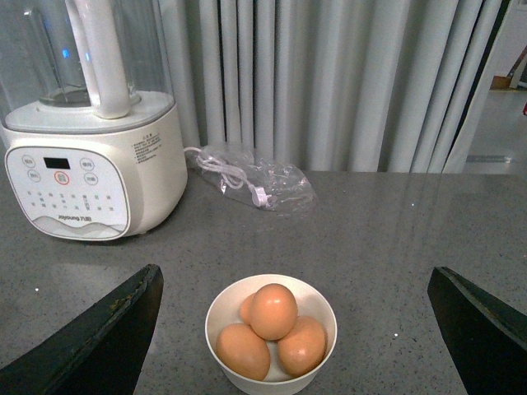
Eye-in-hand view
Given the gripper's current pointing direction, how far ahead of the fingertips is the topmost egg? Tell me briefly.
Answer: The topmost egg: 116 millimetres.
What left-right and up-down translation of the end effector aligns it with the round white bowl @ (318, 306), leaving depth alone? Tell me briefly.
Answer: 45 millimetres right and 180 millimetres down, roughly.
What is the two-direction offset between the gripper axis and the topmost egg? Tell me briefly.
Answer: That's 0 millimetres left and 147 millimetres down.
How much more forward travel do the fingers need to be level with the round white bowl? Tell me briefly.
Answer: About 151 millimetres, forward only.
